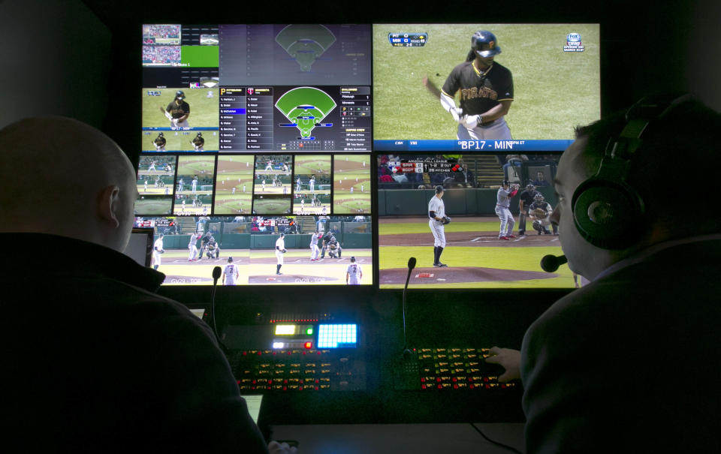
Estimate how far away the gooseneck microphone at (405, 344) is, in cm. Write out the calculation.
Opposite edges: (410, 257), (405, 357)
Real size across the line of sight ≈ 38.9 cm
Apparent size = √((410 - 405)² + (357 - 257)²) = 100 px
Focal length ≈ 440 px
Distance = focal length · real size / apparent size = 440 · 38.9 / 100 = 171.2 cm
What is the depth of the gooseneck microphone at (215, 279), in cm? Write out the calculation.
Opposite edges: (217, 265), (215, 336)
Real size across the line of sight ≈ 27.5 cm
Apparent size = √((217 - 215)² + (336 - 265)²) = 71 px
Distance = focal length · real size / apparent size = 440 · 27.5 / 71 = 170.4 cm
